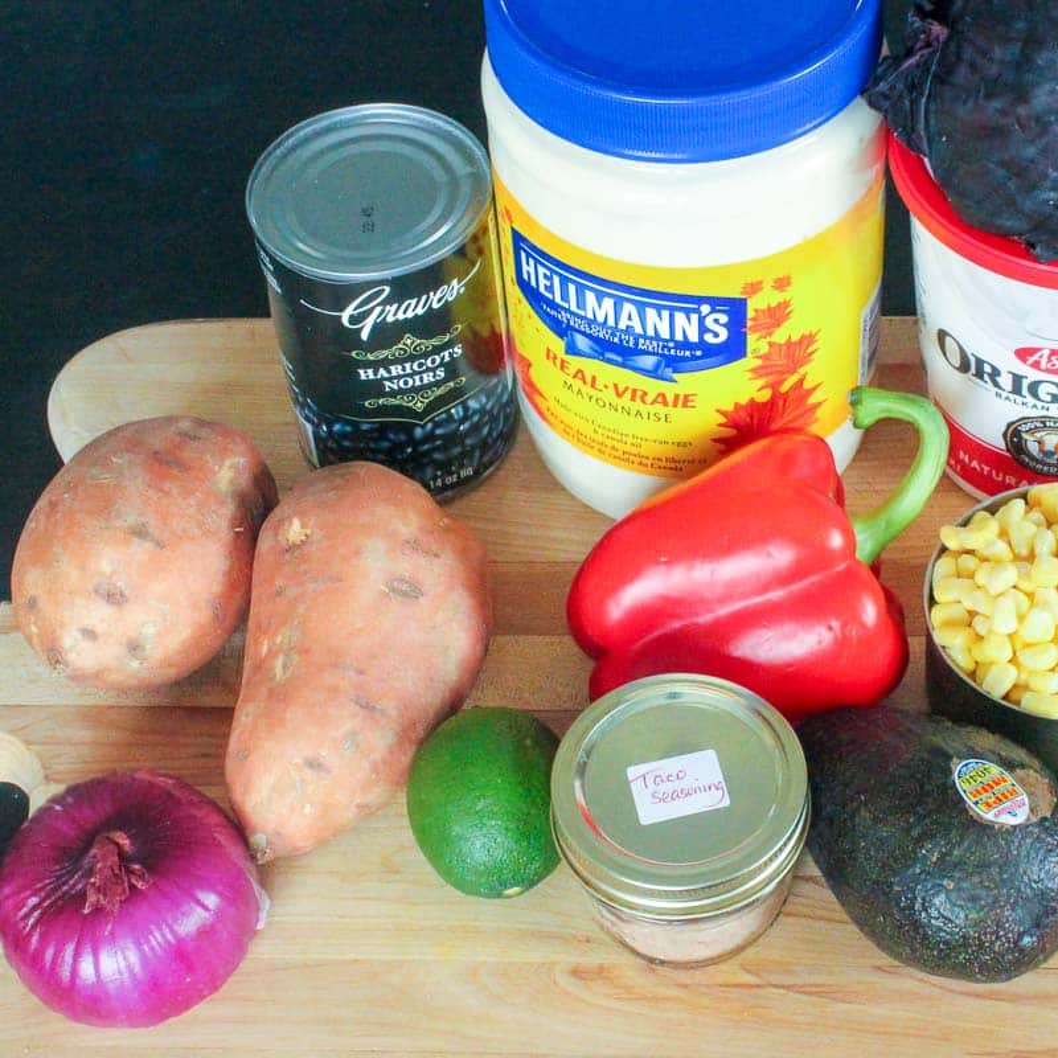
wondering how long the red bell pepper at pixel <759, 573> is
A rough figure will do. around 13 cm
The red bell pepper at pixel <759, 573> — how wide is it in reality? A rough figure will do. around 8 cm
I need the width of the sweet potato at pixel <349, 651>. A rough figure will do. around 7 cm
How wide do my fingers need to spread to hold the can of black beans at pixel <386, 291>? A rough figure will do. around 7 cm
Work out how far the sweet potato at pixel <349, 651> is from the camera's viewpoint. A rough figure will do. around 86 cm
